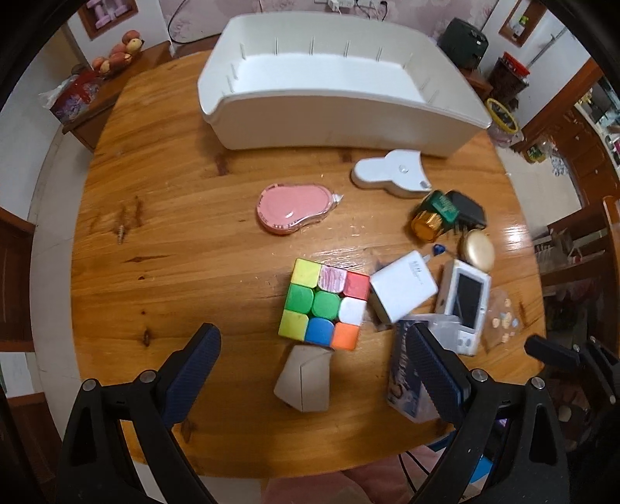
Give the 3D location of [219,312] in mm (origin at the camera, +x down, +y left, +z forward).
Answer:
(48, 82, 198)

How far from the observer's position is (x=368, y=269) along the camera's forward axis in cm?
21.7

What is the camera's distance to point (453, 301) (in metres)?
0.19

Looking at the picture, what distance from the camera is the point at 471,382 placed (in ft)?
0.21

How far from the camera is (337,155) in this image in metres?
0.24

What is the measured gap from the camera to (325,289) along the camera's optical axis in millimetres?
157

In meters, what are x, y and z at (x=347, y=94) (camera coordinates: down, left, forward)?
(-0.135, -0.030, 0.160)

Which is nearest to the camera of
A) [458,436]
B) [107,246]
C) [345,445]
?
[458,436]

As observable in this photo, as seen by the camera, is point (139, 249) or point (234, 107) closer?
point (234, 107)

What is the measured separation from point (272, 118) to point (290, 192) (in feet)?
0.24

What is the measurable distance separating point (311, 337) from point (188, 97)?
35.1 centimetres

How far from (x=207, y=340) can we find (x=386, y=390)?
177mm

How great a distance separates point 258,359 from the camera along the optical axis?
192 mm

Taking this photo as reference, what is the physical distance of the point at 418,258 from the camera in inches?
7.67

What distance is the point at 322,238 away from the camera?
0.22m

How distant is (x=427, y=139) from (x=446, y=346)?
0.21 meters

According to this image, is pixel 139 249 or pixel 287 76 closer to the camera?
pixel 139 249

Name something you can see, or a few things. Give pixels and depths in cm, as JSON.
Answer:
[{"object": "wooden table", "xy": [163, 240], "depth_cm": 20.7}, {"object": "white bin", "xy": [333, 116], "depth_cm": 18.8}, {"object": "pink case", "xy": [293, 209], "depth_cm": 20.8}, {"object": "tan wedge", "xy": [304, 378], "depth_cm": 17.0}, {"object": "white charger", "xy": [403, 285], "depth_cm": 18.9}, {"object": "colour cube", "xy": [324, 304], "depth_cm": 15.5}]
